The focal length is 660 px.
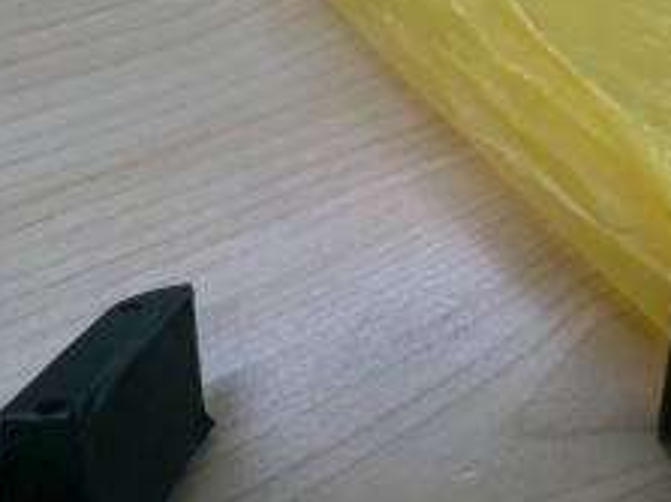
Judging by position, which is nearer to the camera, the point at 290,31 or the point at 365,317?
the point at 365,317

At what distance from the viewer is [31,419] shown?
64mm

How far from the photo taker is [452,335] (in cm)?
10.9

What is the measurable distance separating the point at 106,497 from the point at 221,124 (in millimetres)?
86

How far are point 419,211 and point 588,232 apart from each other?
0.100 feet

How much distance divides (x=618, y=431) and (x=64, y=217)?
0.344ft

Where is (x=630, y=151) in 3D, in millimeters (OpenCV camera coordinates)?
(50, -17, 110)

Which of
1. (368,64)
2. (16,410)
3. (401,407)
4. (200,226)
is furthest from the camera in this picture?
(368,64)

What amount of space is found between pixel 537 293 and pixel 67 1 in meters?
0.127

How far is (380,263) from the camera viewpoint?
118 millimetres

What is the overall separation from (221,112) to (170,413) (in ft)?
0.247

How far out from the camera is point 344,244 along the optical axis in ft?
0.394

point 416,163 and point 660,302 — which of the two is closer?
point 660,302

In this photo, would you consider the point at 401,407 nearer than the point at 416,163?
Yes

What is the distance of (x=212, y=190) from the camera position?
12.8cm

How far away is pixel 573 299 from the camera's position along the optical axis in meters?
0.112

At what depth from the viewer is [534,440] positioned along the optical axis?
0.325 ft

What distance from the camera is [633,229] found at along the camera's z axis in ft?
0.361

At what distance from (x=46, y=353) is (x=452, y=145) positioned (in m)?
0.084

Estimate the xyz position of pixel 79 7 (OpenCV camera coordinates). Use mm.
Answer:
(-59, -57, 159)

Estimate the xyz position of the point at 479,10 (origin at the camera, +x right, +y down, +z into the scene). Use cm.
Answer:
(2.8, -4.6, 12.7)

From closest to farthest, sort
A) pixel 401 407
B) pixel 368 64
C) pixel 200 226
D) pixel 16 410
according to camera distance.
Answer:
pixel 16 410 < pixel 401 407 < pixel 200 226 < pixel 368 64

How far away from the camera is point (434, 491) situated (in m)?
0.096
